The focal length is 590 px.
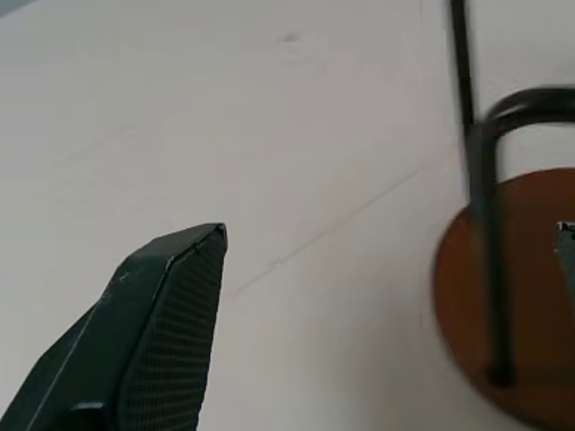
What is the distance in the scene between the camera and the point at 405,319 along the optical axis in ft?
0.690

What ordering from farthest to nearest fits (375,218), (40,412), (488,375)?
(375,218)
(488,375)
(40,412)

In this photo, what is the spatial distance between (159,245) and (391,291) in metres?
0.146

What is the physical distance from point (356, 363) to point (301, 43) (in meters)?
0.211

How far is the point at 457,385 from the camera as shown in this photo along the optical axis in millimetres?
189

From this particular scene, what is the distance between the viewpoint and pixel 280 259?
0.243 meters

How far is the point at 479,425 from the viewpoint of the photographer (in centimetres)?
17.9

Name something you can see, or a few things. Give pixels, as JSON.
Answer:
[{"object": "holder", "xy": [495, 240]}]

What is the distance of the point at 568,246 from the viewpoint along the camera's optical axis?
0.101 metres

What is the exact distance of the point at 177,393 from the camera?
0.077 meters

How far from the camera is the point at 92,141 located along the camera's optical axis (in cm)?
34.8

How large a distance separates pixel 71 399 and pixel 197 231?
38mm

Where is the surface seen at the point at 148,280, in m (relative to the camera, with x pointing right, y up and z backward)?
(-0.017, -0.008, -0.075)

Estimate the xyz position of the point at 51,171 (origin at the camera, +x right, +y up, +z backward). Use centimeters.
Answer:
(-13.3, 2.5, -33.8)

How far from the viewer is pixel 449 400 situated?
0.187 m

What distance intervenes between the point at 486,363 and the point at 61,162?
0.858 feet

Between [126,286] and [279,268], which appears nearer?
[126,286]

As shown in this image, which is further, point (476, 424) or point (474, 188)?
point (476, 424)
